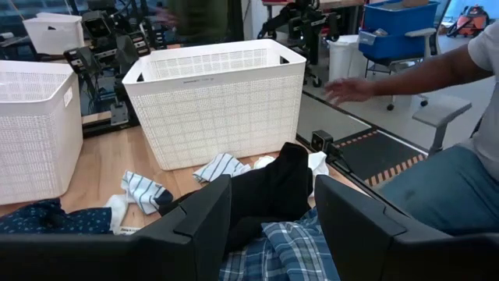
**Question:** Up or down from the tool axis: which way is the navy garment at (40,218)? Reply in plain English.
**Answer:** In the tool frame, the vertical direction toward the navy garment at (40,218) is down.

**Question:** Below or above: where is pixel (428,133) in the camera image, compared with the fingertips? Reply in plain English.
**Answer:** Pixel (428,133) appears above the fingertips in the camera image.

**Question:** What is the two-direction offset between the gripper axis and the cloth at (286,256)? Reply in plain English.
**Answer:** In the gripper's frame, pointing the fingers straight at the cloth at (286,256) calls for a shift of 2.3 cm right and 13.2 cm down.

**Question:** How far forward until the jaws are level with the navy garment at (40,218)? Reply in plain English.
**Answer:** In the pointing direction, the distance still to close between the jaws and the navy garment at (40,218) is 21.3 cm.

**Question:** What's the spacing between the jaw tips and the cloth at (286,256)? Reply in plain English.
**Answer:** From the fingertips, the distance to the cloth at (286,256) comes to 16.5 cm.

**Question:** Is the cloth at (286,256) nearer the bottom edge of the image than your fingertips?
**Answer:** Yes.

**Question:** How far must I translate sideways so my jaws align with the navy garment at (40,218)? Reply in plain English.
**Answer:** In the left-right direction, the navy garment at (40,218) is displaced from the claw by 32.5 cm left.

